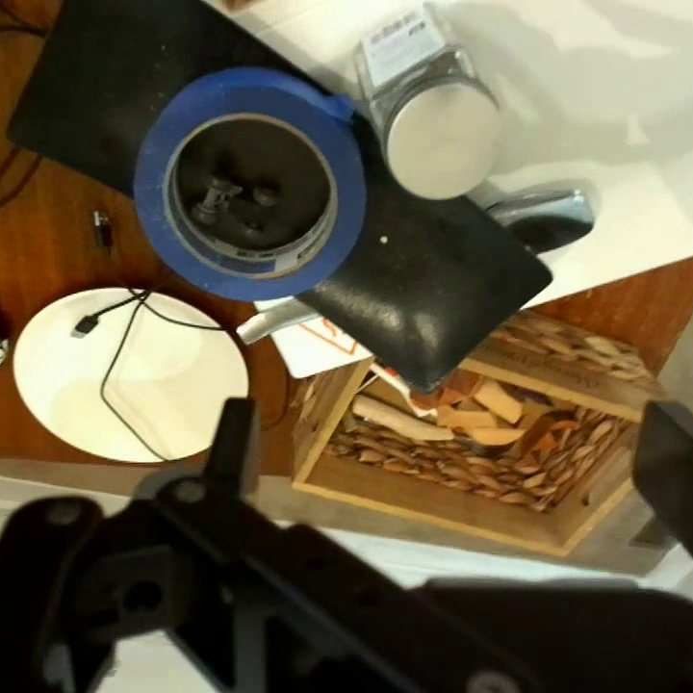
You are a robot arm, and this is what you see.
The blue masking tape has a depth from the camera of 300 millimeters.
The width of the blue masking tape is 105 millimeters.
